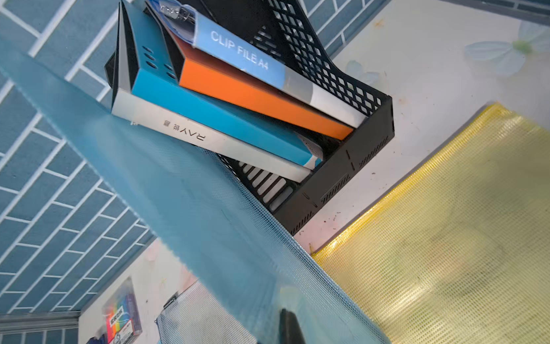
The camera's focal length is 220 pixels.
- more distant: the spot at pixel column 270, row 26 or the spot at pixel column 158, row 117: The spot at pixel column 270, row 26.
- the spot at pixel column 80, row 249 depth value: 51.3 cm.
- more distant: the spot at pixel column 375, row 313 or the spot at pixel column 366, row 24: The spot at pixel column 366, row 24.
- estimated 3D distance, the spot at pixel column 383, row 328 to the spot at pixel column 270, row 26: 47.5 cm.
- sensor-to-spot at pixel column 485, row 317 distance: 23.0 cm.
